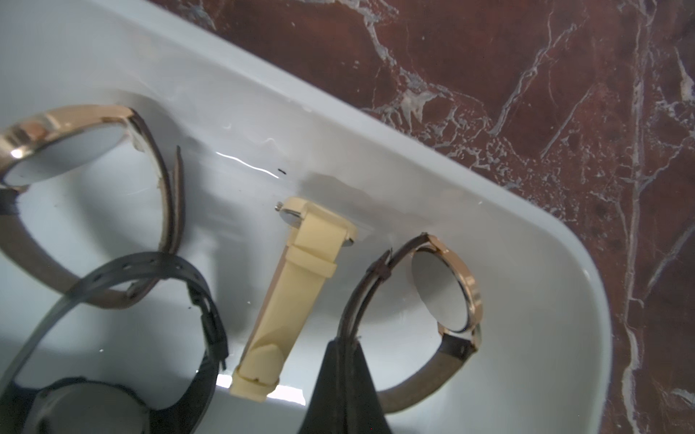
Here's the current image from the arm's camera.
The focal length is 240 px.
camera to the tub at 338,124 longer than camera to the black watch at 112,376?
no
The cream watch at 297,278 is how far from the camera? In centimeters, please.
approximately 8.9 centimeters
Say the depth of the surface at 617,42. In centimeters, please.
approximately 18.4 centimeters
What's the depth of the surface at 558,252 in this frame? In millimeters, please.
approximately 90 millimeters
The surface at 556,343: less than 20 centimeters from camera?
yes
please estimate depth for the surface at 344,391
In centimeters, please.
approximately 7.0 centimeters
